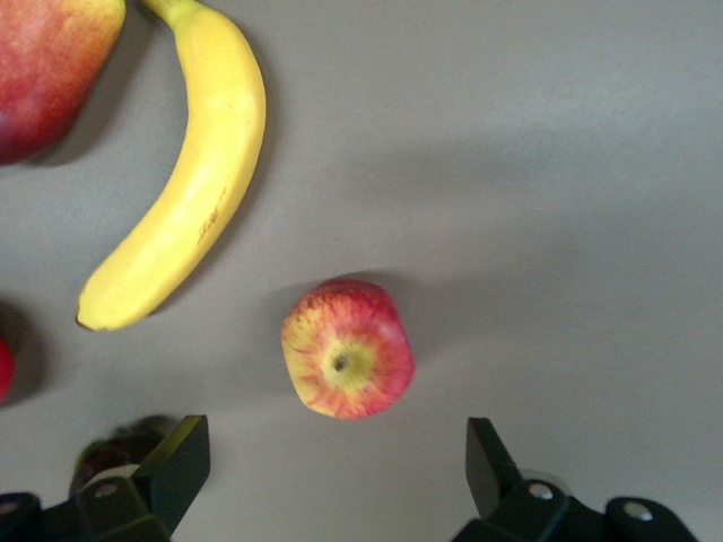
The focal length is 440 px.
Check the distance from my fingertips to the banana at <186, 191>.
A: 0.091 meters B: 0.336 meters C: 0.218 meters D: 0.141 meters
D
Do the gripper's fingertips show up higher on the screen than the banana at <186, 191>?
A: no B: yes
A
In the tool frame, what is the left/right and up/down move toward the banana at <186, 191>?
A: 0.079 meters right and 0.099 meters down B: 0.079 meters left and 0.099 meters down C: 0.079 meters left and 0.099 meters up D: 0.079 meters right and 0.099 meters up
C
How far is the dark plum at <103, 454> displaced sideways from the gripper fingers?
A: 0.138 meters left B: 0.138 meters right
A
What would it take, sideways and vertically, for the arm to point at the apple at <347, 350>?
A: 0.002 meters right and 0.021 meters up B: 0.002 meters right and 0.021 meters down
A
